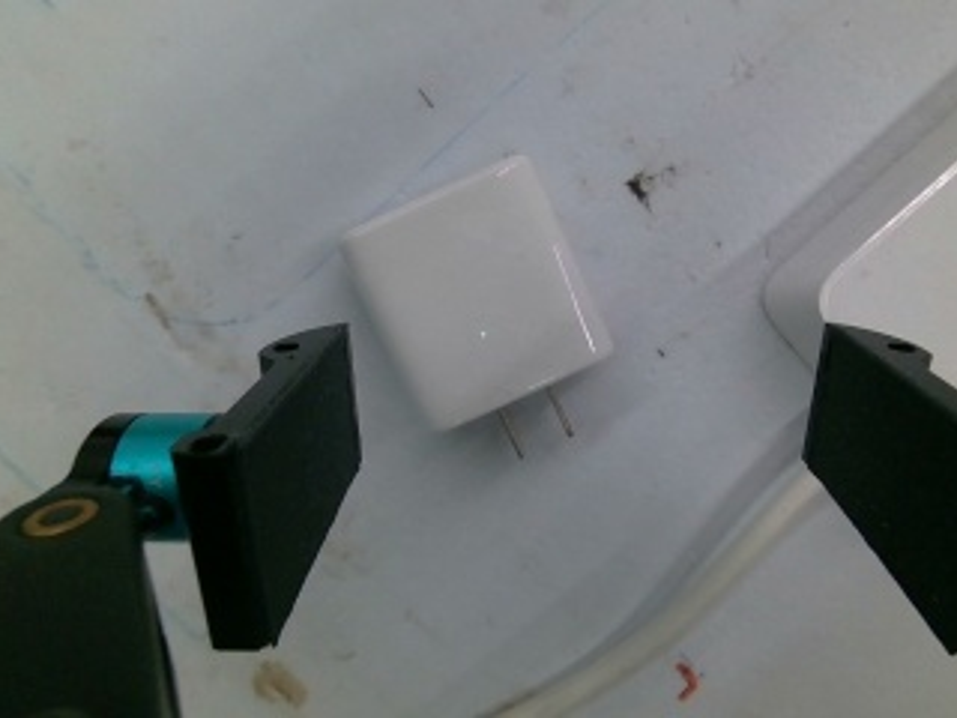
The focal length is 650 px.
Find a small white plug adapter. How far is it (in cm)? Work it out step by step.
Pixel: (488, 321)
Endpoints: (431, 196), (522, 395)
Size in pixels = √((522 − 431)² + (395 − 196)²) = 219 px
Actual size ≈ 5.0 cm
Distance from the camera = focal length × actual size / size in pixels = 650 × 5.0 / 219 = 14.8 cm
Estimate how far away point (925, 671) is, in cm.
18.4
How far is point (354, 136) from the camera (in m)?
0.162
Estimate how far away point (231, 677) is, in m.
0.175
